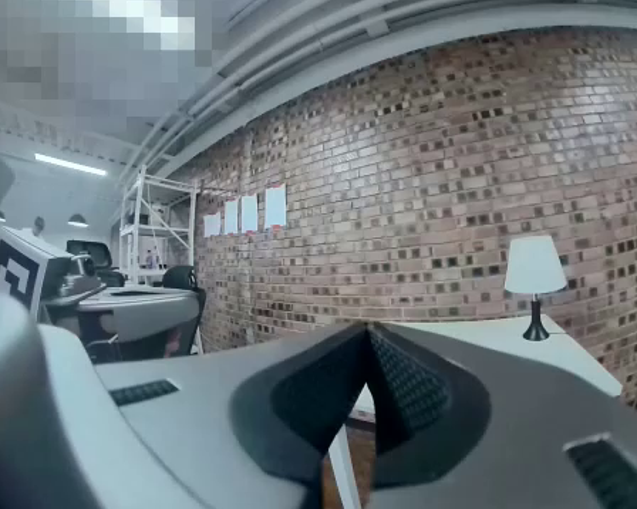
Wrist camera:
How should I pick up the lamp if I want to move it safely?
Grip it by its dark base or stem rather than the shade, and check for a power cord before lifting.
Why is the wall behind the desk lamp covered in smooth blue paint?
It isn't painted smooth blue; the wall is made of brownish, multi-toned bricks.
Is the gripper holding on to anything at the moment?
No, the gripper doesn't appear to be holding anything.
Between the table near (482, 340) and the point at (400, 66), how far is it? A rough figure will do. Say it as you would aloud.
Fifty-nine inches.
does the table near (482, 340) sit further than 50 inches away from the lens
No.
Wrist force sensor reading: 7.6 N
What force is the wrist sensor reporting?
The wrist force sensor is reporting 7.6 N.
